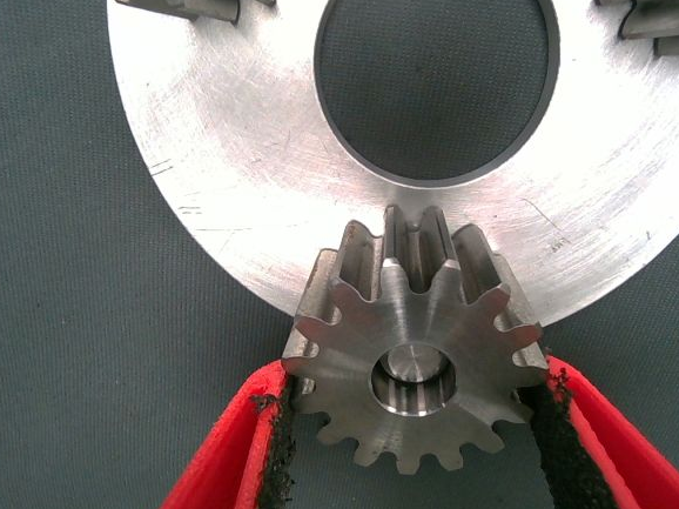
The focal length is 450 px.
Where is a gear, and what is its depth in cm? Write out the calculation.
Pixel: (414, 347)
Edge pixels: (301, 300), (531, 385)
Size in pixels = sqrt((531 - 301)^2 + (385 - 300)^2) = 245 px
Physical size ≈ 4.4 cm
Depth = focal length * physical size / size in pixels = 450 * 4.4 / 245 = 8.1 cm
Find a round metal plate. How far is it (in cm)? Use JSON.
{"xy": [632, 144], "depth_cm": 9.5}
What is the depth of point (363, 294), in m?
0.08
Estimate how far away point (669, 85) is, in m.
0.09
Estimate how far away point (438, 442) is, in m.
0.09
